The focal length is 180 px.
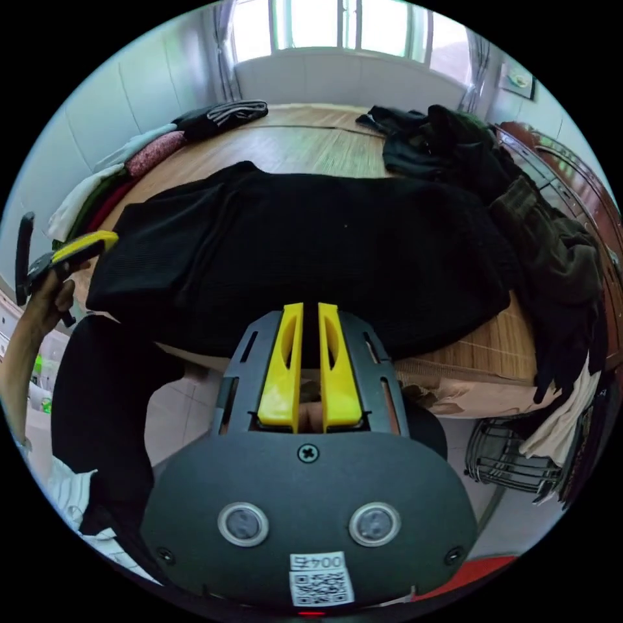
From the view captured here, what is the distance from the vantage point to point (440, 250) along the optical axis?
0.327m

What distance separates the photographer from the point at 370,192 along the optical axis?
0.377 m

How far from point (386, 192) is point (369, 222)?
15.0 centimetres

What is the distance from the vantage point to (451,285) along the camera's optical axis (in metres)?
0.294

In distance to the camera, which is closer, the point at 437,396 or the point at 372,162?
the point at 437,396

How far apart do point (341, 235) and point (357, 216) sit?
0.072 metres

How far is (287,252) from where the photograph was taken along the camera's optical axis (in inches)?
12.21

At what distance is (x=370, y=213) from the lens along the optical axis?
13.61 inches

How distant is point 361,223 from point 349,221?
0.96 inches

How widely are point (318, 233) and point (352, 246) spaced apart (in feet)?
0.224

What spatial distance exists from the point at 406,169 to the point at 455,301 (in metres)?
0.604

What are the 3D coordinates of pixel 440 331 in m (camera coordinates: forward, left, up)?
(0.263, -0.219, -0.025)

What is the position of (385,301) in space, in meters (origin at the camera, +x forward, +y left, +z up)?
(0.279, -0.117, 0.024)

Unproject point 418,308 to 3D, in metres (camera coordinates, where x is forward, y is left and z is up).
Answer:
(0.276, -0.180, 0.013)

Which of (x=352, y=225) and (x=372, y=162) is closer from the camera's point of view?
(x=352, y=225)

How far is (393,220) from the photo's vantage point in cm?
34.5

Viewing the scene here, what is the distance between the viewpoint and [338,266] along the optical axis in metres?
0.299

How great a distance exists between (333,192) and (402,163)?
0.478 metres

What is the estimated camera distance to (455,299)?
28.3cm

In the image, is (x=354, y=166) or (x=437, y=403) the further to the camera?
(x=354, y=166)

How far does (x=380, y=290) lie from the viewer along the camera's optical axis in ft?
0.932
